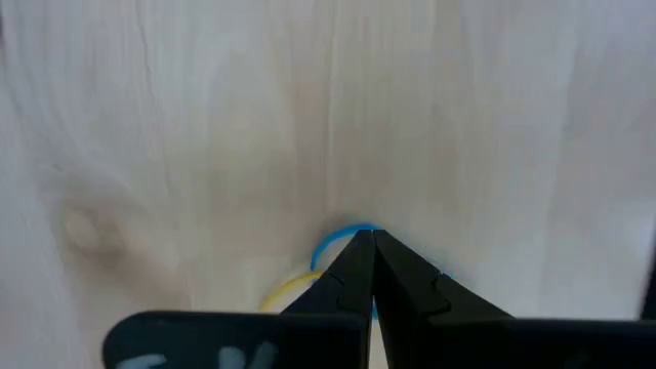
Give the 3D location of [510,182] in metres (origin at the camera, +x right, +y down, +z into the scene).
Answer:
(0.066, -0.002, 0.120)

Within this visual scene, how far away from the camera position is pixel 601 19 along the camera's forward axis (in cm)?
10.7

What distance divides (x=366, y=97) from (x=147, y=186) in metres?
0.082

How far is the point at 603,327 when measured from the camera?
0.110ft

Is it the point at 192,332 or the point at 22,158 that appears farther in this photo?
the point at 22,158

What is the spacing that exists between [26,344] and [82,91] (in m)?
0.103

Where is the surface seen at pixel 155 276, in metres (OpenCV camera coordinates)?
(-0.066, 0.033, 0.124)

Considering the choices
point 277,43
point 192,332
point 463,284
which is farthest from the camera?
point 463,284

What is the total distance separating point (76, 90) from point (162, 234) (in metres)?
0.055

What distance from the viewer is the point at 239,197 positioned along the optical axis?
118 mm

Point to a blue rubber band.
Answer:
[343,238]

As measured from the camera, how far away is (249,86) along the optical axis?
10.8 cm

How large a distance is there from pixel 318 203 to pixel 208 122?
46 mm

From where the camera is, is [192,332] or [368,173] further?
[368,173]

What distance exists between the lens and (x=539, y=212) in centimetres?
12.3

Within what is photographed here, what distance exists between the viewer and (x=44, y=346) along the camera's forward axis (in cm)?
13.0

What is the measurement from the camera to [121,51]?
0.104 metres

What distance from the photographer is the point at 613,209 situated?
0.408 feet
